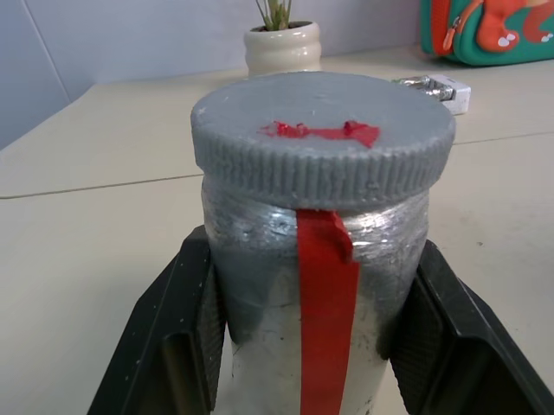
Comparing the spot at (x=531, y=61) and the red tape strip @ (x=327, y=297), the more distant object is the spot at (x=531, y=61).
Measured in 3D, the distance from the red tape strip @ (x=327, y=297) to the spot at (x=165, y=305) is 29 millimeters.
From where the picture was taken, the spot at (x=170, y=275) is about 67 millimeters away.
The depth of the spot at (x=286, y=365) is 68 millimeters.
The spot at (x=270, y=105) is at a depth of 68 millimeters.
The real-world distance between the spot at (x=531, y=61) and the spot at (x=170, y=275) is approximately 554 millimeters.
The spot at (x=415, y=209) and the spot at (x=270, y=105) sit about 34 millimeters from each other.
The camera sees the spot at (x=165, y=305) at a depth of 61 millimeters.
